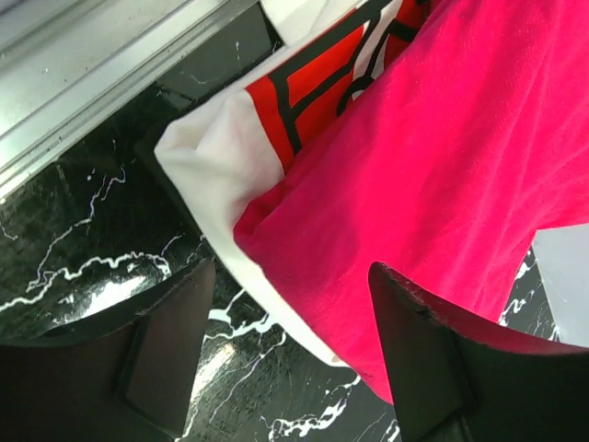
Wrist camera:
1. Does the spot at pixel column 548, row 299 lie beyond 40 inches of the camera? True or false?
False
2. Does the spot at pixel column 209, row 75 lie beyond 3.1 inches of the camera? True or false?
True
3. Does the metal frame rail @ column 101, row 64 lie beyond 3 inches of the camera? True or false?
True
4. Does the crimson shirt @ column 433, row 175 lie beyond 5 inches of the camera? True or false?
True
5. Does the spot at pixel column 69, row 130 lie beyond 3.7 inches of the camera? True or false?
True
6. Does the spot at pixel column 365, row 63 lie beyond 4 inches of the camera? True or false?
True
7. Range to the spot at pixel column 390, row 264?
Approximately 6.8 inches.
